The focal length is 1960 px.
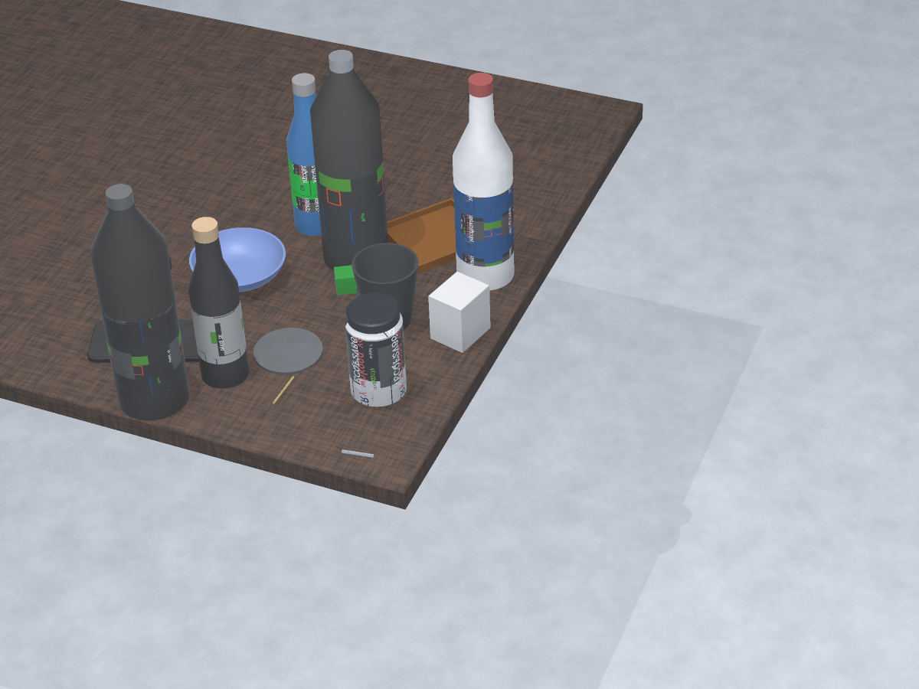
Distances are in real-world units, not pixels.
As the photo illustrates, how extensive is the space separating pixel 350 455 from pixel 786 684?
35.15 inches

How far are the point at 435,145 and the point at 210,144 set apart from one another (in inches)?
12.84

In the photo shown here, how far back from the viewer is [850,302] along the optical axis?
354.7cm

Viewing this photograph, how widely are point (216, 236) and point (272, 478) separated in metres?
0.992

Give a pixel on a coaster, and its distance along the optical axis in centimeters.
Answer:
(288, 351), 247.8 centimeters

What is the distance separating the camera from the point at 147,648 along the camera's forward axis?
116.64 inches

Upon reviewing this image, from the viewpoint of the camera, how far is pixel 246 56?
3027mm

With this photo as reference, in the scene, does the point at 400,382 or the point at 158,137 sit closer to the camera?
the point at 400,382

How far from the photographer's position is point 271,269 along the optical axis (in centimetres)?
260.1

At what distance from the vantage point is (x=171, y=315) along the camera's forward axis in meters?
2.321

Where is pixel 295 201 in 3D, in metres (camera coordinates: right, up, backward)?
(-0.220, 0.192, -2.645)

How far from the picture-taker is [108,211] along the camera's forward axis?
2.234 meters

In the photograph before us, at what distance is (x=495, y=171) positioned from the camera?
244.9cm

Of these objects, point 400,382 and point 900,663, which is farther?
point 900,663

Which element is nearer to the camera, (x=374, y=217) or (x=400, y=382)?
(x=400, y=382)

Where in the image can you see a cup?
(388,274)

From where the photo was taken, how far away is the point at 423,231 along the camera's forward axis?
266.4cm

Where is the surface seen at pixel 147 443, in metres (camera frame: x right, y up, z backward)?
(-0.527, -0.167, -3.311)

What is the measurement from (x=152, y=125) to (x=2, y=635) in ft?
2.655
